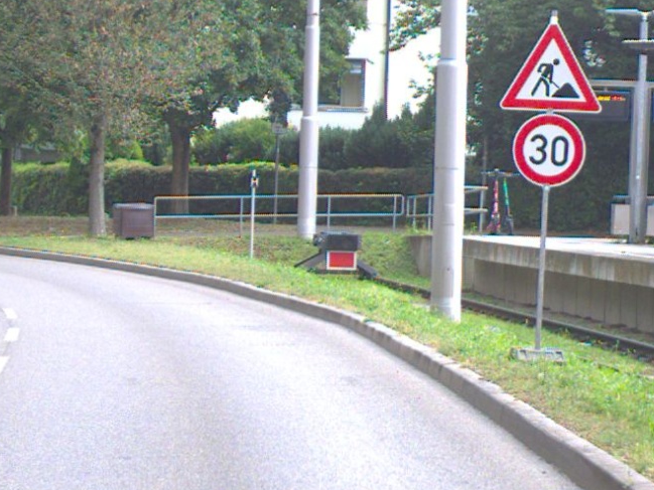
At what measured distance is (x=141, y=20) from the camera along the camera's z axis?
71330 mm

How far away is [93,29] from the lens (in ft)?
230

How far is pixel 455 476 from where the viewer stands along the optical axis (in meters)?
17.9

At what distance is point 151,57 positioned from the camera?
239ft

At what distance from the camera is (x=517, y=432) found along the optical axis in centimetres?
2097

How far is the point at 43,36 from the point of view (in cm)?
7136
